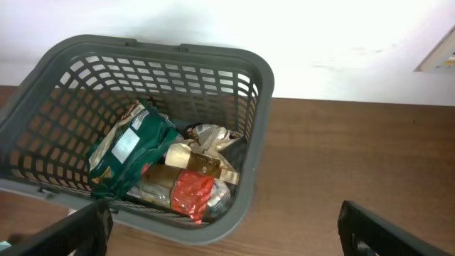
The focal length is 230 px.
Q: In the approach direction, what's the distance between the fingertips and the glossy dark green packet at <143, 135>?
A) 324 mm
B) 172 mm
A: A)
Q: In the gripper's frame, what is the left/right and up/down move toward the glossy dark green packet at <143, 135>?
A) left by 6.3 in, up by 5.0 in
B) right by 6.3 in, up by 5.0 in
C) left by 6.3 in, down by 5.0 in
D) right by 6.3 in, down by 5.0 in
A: C)
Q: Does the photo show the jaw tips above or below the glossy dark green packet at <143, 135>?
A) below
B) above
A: A)
